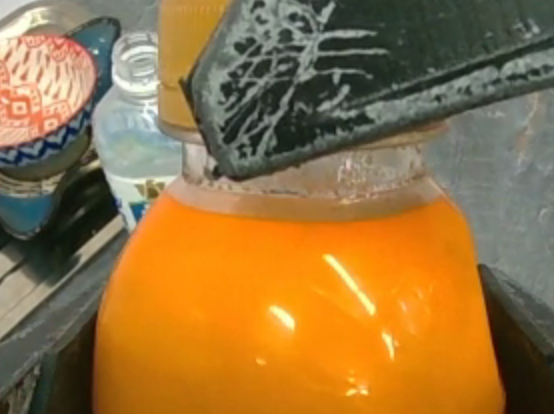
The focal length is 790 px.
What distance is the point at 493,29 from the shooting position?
7.6cm

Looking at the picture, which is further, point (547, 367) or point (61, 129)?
point (61, 129)

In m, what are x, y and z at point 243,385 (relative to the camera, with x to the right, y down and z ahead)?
(-0.004, 0.021, 0.091)

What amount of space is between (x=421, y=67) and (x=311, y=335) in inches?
1.33

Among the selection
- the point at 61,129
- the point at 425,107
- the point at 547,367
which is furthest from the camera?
the point at 61,129

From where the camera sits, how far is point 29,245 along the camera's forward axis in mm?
553

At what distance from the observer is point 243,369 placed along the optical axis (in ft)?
0.30

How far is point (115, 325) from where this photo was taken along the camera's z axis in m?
0.10

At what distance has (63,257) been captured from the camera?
54.3 cm

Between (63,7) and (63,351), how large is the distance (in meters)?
0.66

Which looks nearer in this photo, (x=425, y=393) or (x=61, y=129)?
(x=425, y=393)

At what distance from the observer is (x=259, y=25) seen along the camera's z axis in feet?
0.27

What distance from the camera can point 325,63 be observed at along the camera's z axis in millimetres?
81

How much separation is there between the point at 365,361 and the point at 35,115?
55.7cm

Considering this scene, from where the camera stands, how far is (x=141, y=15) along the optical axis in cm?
70.5

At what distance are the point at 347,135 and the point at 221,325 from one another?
0.092 ft

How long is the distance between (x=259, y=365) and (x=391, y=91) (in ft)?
0.12

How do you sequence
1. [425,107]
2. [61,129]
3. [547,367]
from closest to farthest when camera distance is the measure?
[425,107]
[547,367]
[61,129]

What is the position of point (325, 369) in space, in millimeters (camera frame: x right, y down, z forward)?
(6, 19, 90)

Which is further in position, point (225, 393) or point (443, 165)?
point (443, 165)

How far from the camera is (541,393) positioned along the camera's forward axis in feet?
0.33

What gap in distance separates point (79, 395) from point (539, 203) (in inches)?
19.05

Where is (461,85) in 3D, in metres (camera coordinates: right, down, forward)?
(0.018, -0.012, 0.078)
